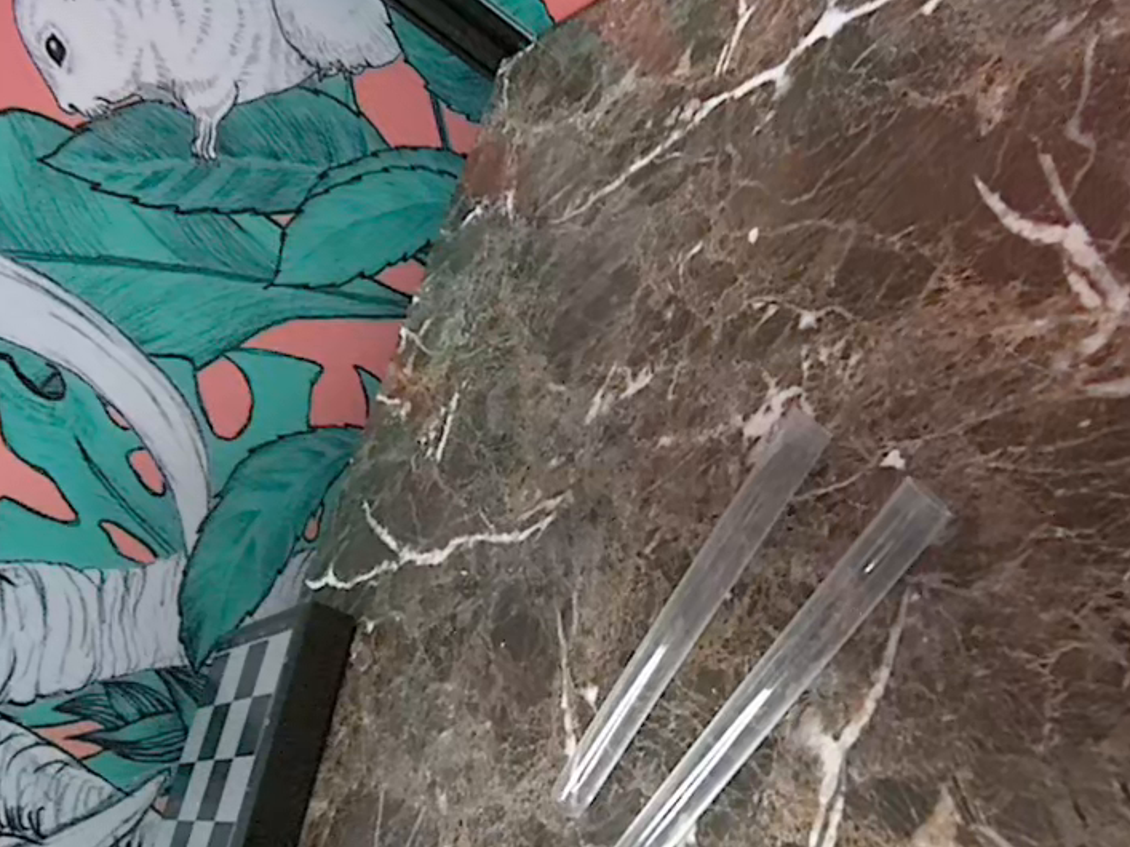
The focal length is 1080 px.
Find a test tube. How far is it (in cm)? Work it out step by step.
Position in the image: (798, 445)
Opposite edges: (559, 804), (811, 419)
Size in the image = sqrt((811 - 559)**2 + (804 - 419)**2) = 460 px
Actual size ~ 14.6 cm
Depth = focal length * actual size / size in the image = 1080 * 14.6 / 460 = 34.3 cm
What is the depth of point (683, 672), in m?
0.351
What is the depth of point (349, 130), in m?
0.702
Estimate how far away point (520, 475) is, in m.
0.489
